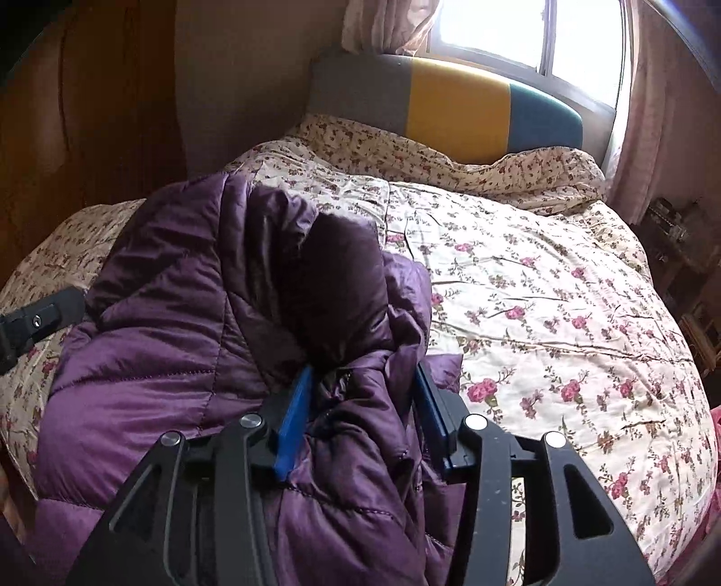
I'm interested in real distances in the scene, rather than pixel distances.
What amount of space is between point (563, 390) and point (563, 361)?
1.41 inches

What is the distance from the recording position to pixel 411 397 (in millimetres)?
110

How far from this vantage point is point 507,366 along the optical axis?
220mm

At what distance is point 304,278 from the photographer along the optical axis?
12.7 centimetres

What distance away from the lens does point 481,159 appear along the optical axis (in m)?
0.820

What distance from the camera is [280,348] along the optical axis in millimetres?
120

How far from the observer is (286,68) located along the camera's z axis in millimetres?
937

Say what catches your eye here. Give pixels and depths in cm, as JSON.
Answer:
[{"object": "bed", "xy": [540, 288], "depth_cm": 30.4}, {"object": "jacket", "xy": [189, 325], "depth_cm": 11.0}]

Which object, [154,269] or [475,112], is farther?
[475,112]

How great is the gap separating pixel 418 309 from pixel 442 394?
6.0 cm

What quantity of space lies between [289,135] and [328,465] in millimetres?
1026

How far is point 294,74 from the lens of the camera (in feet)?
3.147

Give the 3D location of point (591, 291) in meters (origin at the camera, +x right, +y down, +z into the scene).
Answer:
(0.348, -0.016, 0.307)

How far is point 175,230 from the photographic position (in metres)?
0.137

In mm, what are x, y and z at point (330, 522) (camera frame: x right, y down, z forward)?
(-9, 70, 67)

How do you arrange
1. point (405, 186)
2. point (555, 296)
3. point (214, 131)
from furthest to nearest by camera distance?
point (214, 131) > point (405, 186) > point (555, 296)

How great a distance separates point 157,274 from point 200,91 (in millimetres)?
1657

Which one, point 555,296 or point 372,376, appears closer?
point 372,376
